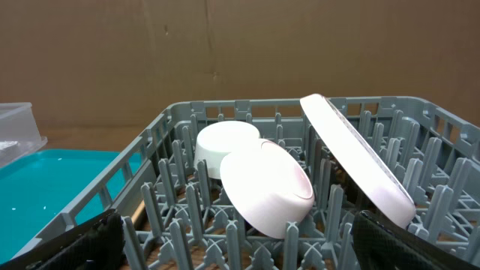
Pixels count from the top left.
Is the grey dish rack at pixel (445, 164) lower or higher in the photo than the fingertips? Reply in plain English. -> The grey dish rack at pixel (445, 164) is higher in the photo.
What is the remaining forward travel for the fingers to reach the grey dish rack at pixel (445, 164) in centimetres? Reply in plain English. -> Looking down the gripper's axis, the fingertips are behind the grey dish rack at pixel (445, 164) by 25.6 cm.
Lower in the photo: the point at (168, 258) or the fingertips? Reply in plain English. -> The point at (168, 258) is lower in the photo.
